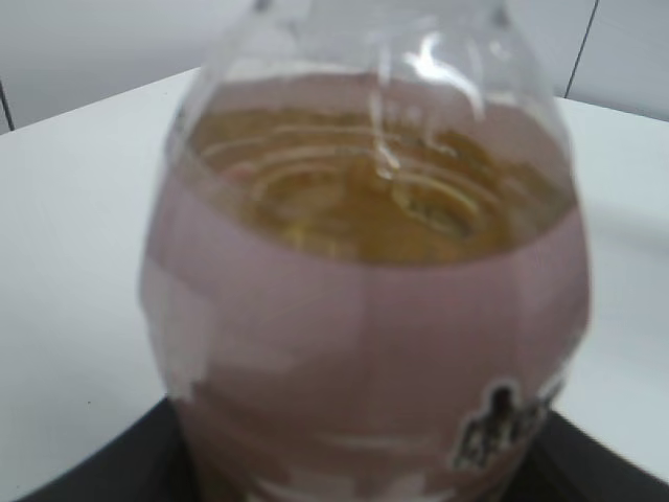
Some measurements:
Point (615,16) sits 55.2 centimetres from the camera.
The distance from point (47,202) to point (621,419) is 32.4 centimetres.
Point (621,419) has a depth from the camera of 22.3 centimetres.
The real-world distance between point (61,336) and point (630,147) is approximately 47.5 centimetres.
